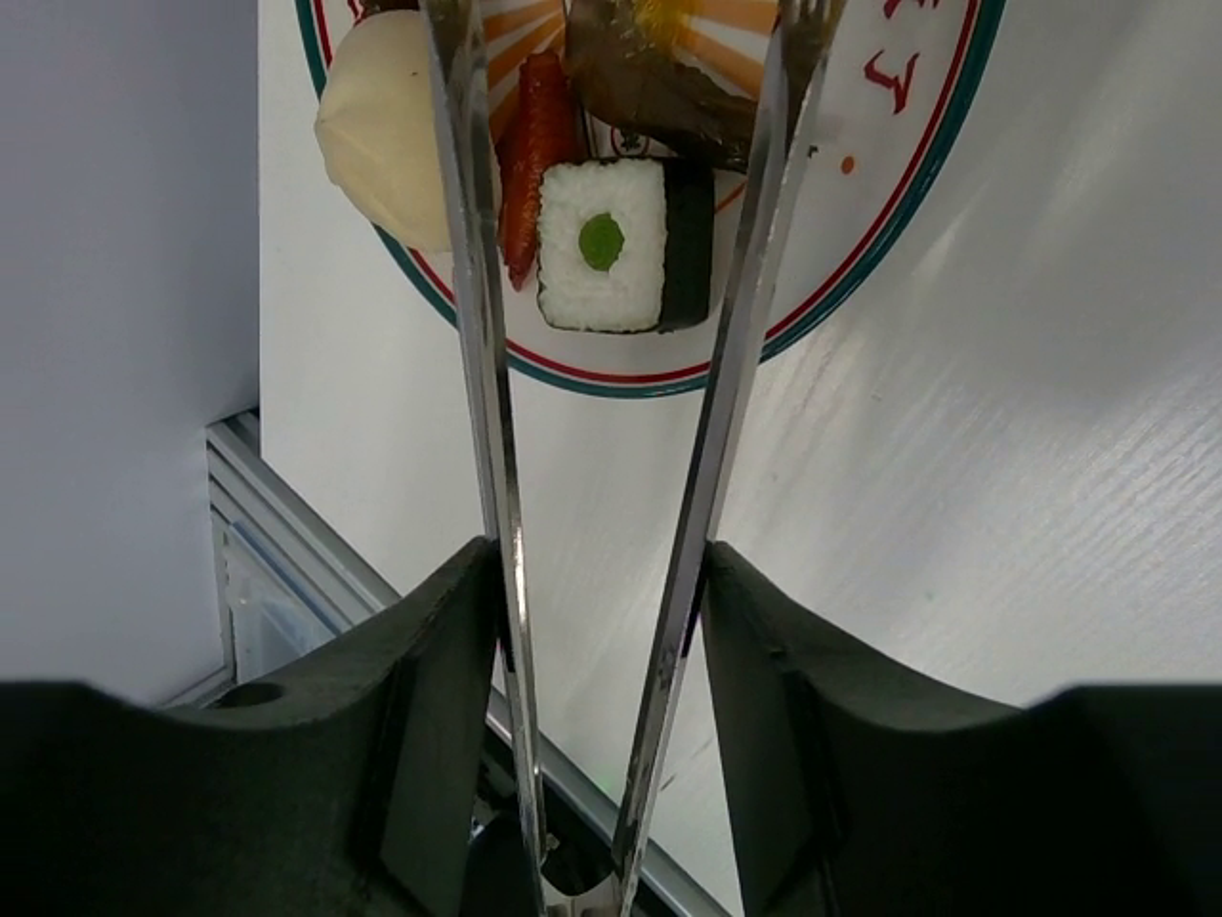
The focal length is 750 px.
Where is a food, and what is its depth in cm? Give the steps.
Pixel: (625, 224)
Edge pixels: (626, 159), (626, 331)
Apparent size = 331 − 159 = 172 px
True size ≈ 3.9 cm
Depth = focal length × true size / apparent size = 750 × 3.9 / 172 = 17.0 cm
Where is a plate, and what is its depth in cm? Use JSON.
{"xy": [909, 58], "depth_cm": 14.1}
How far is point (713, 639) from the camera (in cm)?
13.5
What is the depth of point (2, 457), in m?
0.364
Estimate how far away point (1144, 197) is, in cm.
13.9
